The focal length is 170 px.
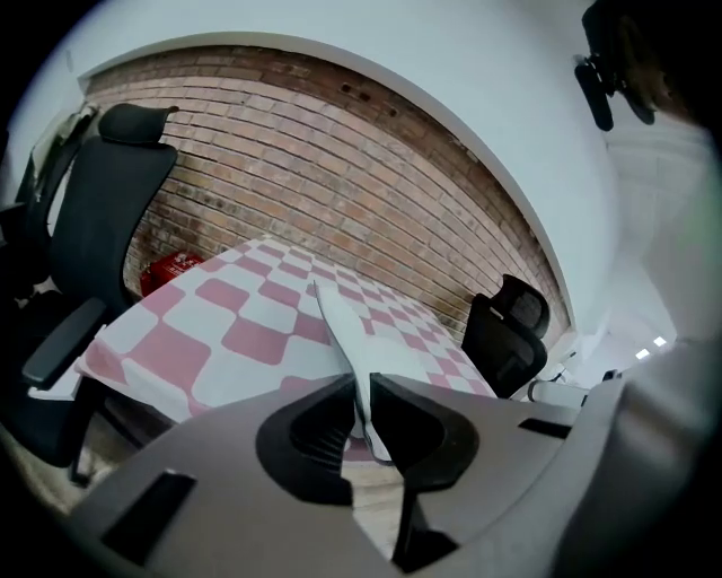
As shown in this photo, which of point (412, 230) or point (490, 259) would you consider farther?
point (490, 259)

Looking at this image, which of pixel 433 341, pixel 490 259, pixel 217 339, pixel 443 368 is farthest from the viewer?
pixel 490 259

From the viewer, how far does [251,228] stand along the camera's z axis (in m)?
0.57

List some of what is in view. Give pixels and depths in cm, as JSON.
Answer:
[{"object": "brick wall", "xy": [339, 171], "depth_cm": 53.2}]

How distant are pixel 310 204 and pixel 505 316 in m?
0.87

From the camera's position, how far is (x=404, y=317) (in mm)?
546

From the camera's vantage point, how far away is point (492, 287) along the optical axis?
2.785 ft

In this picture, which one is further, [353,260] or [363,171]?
[353,260]

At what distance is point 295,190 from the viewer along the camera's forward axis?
54.1cm

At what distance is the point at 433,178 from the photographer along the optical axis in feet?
1.88

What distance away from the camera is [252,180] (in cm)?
49.8

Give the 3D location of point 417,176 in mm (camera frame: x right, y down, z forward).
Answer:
(223, -437, 566)

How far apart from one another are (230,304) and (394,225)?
0.60 meters

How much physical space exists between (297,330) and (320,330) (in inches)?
1.78

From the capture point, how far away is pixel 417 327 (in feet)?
1.74

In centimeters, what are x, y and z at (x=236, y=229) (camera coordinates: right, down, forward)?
(-48.5, -23.8, 56.4)

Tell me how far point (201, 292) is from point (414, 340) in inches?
19.06

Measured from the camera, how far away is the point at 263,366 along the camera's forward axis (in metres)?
0.18
